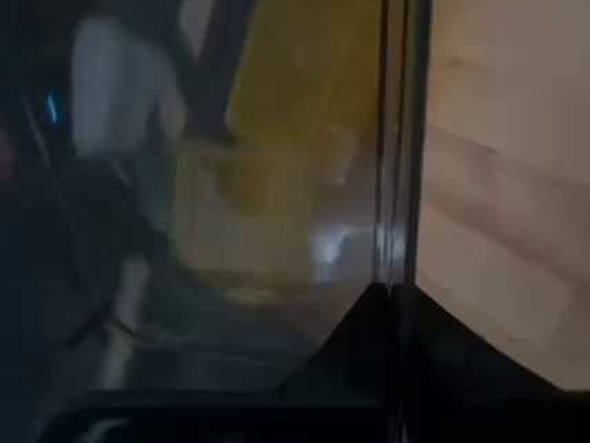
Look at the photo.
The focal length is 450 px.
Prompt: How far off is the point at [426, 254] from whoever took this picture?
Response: About 295 mm

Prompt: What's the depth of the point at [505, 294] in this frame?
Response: About 252 mm

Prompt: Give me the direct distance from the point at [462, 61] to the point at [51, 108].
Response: About 251 mm

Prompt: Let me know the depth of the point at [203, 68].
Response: About 274 mm

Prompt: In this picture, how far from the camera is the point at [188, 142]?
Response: About 272 mm

